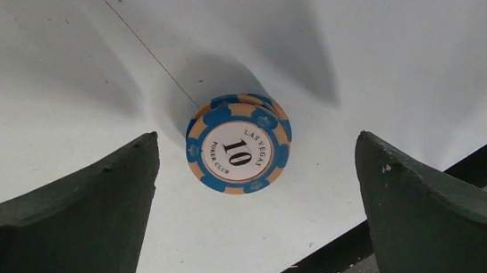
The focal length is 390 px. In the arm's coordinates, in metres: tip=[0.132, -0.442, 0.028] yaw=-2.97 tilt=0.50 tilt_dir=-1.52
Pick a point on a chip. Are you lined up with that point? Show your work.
Chip: pixel (236, 141)
Spot straight below the gripper: (255, 141)
Offset right in the picture ≈ -0.007 m
Offset up in the picture ≈ 0.001 m
Picture right, in the arm's axes = (cos(yaw), sin(yaw)) = (cos(-2.97), sin(-2.97)) = (-0.985, -0.171)
Picture up, in the arm's axes = (-sin(yaw), cos(yaw)) = (0.171, -0.985)
Move = offset right × picture right + offset up × picture up = -0.007 × (-0.985, -0.171) + 0.001 × (0.171, -0.985) = (0.007, 0.000) m
New position = tip + move = (0.132, -0.442) + (0.007, 0.000) = (0.139, -0.442) m
Length of the move = √(0.007² + 0.000²) = 0.007 m
Lined up (within 0.02 m)? 0.007 < 0.02, so yes
